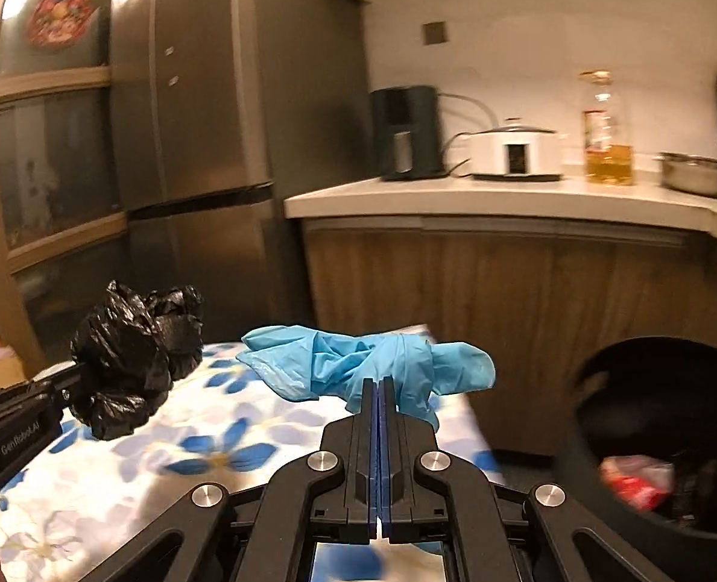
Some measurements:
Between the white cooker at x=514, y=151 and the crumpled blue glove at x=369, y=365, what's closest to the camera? The crumpled blue glove, by the look of it.
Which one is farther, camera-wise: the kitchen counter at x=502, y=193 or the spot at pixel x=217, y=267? The spot at pixel x=217, y=267 sits farther back.
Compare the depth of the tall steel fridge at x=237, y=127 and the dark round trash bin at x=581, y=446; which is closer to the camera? It looks like the dark round trash bin is nearer.
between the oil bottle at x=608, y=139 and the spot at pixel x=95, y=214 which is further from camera It would be the spot at pixel x=95, y=214.
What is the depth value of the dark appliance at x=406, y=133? Roughly 100.3 centimetres.
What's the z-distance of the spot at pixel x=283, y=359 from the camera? 13.4 centimetres, roughly.
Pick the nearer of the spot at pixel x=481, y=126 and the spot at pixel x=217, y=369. I'd say the spot at pixel x=217, y=369.
